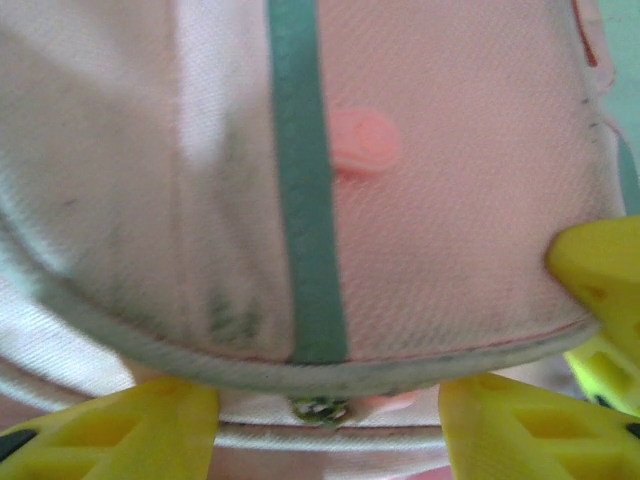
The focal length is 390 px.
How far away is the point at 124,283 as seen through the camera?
0.07m

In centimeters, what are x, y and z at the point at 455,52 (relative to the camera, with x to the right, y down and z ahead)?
(3.4, -4.6, 9.8)

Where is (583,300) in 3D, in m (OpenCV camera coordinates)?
(0.061, 0.015, 0.090)

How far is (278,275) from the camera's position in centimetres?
7.7

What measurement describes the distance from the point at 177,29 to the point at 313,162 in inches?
1.58

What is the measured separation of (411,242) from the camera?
0.09 metres

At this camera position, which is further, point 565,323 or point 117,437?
point 565,323

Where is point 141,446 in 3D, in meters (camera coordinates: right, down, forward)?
(-0.027, 0.032, 0.060)

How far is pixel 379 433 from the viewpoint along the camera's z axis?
96mm

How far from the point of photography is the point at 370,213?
0.08 metres

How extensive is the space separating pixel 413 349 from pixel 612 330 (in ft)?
0.16

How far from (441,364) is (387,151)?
0.04 m

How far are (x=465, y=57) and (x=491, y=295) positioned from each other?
60mm

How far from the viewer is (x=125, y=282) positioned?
0.241 feet

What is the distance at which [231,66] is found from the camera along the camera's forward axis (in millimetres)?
82

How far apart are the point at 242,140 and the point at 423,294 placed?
5.0cm

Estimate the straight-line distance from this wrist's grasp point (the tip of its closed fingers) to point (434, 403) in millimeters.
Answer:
27

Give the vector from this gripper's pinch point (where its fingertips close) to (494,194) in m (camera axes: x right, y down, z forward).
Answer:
(0.040, -0.045, 0.001)

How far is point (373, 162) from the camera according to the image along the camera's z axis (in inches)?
3.26

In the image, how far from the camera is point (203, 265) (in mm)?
77

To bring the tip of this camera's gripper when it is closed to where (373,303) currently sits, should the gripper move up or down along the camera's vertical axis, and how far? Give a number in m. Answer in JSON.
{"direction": "up", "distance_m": 0.022}

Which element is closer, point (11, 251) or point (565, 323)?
point (11, 251)

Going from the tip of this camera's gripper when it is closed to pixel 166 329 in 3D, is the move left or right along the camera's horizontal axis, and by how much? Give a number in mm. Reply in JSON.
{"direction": "left", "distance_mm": 30}

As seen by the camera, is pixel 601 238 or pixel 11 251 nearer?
pixel 11 251
